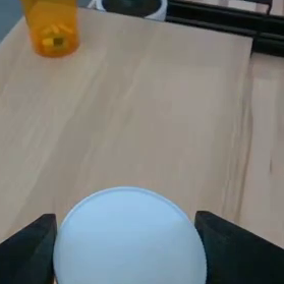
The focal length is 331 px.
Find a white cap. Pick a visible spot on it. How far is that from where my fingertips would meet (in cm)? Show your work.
Where the fingertips would meet: pixel (124, 228), depth ≈ 11.0 cm
White cap: pixel (128, 259), depth ≈ 9.3 cm
Ahead = object depth − fingertip depth = 9.3 − 11.0 = -1.7 cm
Right of the fingertips ≈ 0.0 cm
Down from the fingertips ≈ 0.6 cm
Total distance = √(ahead² + right² + down²) = √((-1.7)² + 0.0² + 0.6²) = 1.8 cm
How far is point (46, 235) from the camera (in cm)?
8.8
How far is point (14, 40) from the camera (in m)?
0.274
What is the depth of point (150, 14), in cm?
42.4
